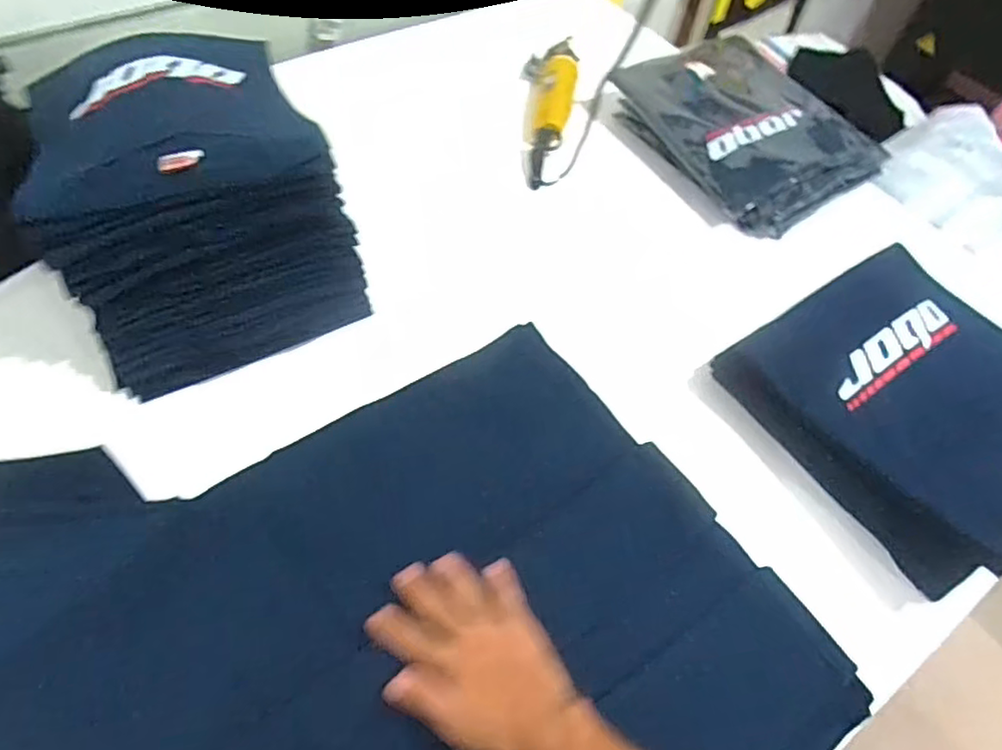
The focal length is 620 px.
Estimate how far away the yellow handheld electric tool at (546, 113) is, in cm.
101.6
